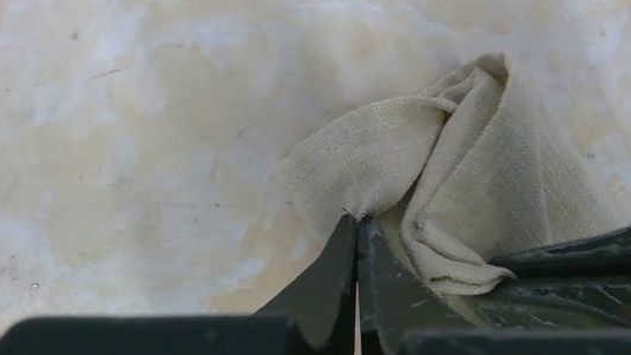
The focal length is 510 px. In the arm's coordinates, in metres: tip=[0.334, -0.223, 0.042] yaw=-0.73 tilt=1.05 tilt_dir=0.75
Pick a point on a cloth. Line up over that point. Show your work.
Cloth: at (440, 160)
Spot straight below the gripper: (347, 233)
Gap right in the image ≈ 0.025 m
Gap up in the image ≈ 0.021 m
Image right, in the arm's axes = (cos(yaw), sin(yaw)) = (cos(-0.73), sin(-0.73)) = (0.745, -0.667)
Image up, in the arm's axes = (-sin(yaw), cos(yaw)) = (0.667, 0.745)
Move = gap right × image right + gap up × image up = 0.025 × (0.745, -0.667) + 0.021 × (0.667, 0.745) = (0.033, -0.001) m
Target = tip + move = (0.334, -0.223) + (0.033, -0.001) = (0.367, -0.224) m
Length of the move = √(0.033² + (-0.001)²) = 0.033 m
Already lined up (within 0.02 m)? 0.033 ≥ 0.02, so no
